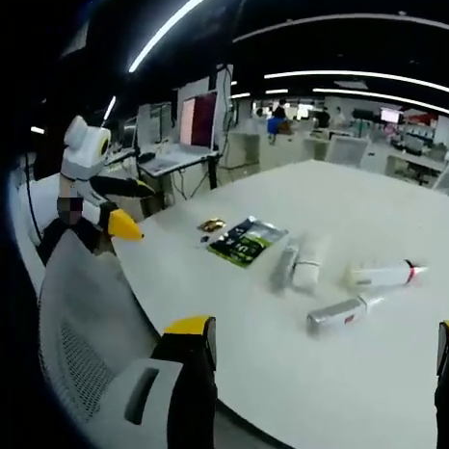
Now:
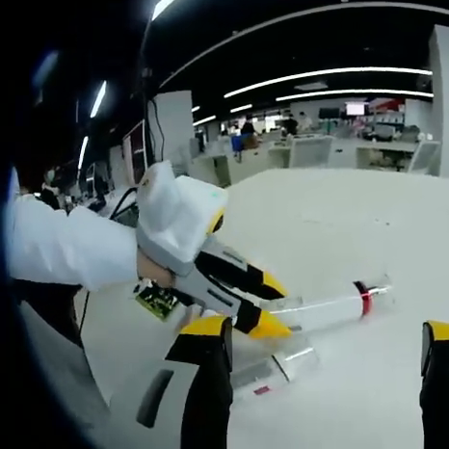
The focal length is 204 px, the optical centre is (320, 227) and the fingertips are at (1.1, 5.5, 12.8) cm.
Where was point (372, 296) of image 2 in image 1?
[415, 271]
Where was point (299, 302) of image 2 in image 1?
[360, 266]
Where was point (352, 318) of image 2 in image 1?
[399, 283]
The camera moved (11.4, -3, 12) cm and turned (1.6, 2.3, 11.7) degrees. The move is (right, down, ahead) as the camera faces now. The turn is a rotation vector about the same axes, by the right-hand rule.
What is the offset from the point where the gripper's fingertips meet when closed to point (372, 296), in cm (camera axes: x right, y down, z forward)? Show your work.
In image 1: (415, 271)
Lens distortion: too large to triangulate
Estimated depth ≈ 23.5 cm
Right of the camera ≈ 6.4 cm
Down from the camera ≈ 8.4 cm
From the fingertips = (right, down, depth) − fingertips = (6.4, 8.4, 23.5) − (1.1, 5.5, 12.8) = (5.3, 2.9, 10.7) cm
Would closing now pinch that exact spot? no
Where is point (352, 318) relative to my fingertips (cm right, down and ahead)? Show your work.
In image 1: (399, 283)
Lens distortion: too large to triangulate
Estimated depth ≈ 23.5 cm
Right of the camera ≈ 3.9 cm
Down from the camera ≈ 11.3 cm
From the fingertips = (right, down, depth) − fingertips = (3.9, 11.3, 23.5) − (1.1, 5.5, 12.8) = (2.8, 5.8, 10.7) cm
Would closing now pinch that exact spot? no
